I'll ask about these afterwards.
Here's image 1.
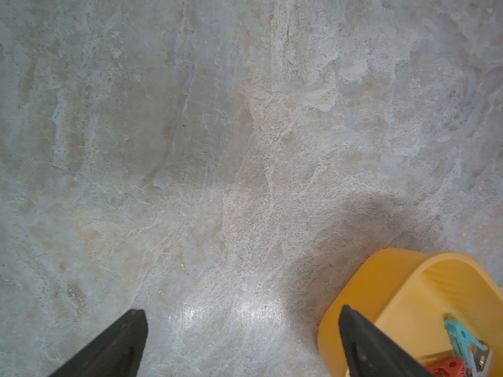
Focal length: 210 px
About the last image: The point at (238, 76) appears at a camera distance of 0.203 m.
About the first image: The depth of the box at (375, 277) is 0.194 m.
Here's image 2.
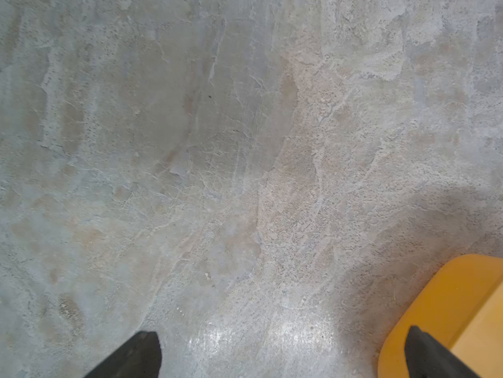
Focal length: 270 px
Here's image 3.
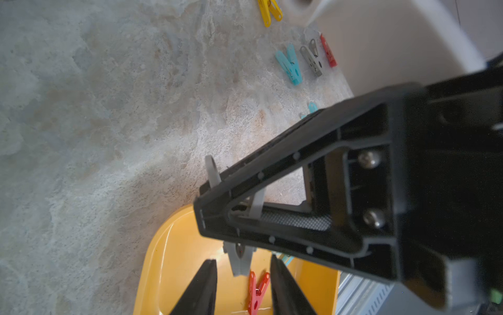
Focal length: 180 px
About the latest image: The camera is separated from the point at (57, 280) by 0.169 m.
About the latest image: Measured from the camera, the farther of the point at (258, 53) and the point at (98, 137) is the point at (258, 53).
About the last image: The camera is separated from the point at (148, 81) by 0.200 m.
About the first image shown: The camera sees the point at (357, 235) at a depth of 0.229 m.
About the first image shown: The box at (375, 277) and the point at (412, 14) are 0.265 m apart.
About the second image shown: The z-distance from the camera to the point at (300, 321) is 0.208 m.
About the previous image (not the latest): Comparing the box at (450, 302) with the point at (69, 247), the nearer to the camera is the box at (450, 302).
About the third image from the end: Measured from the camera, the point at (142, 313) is 0.087 m away.
